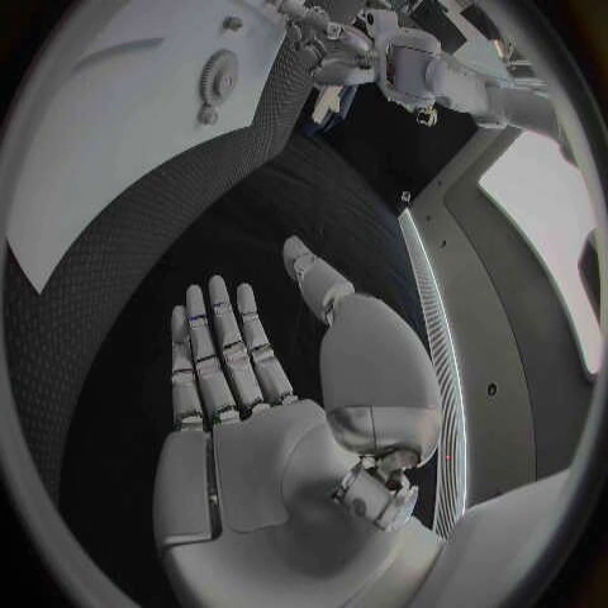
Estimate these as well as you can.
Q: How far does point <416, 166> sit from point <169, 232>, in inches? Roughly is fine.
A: 127in
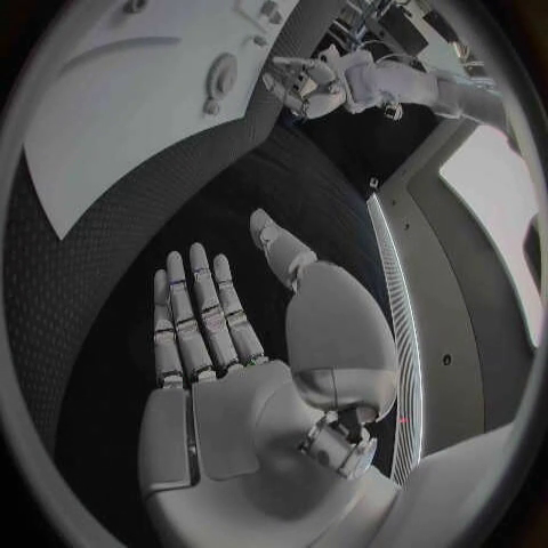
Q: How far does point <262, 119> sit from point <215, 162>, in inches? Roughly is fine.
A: 10in
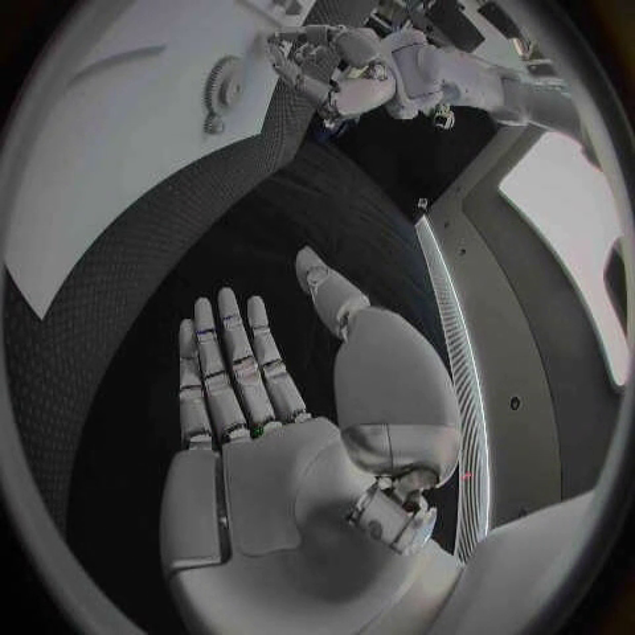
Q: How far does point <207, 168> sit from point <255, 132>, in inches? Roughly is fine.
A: 5in
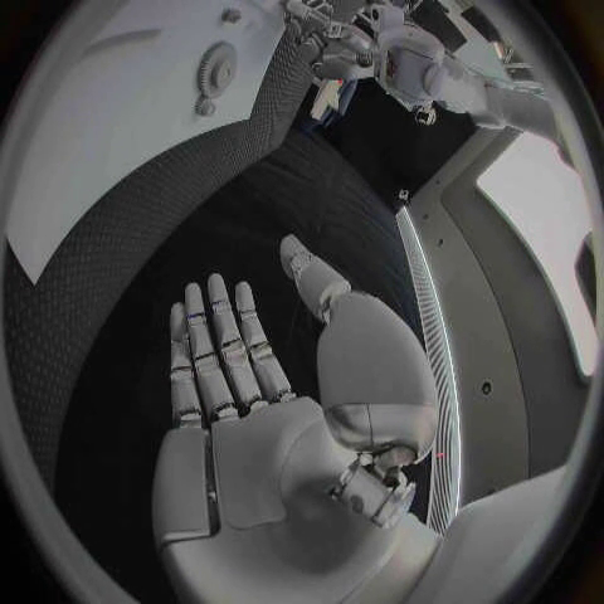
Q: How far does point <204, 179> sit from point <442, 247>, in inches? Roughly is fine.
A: 107in
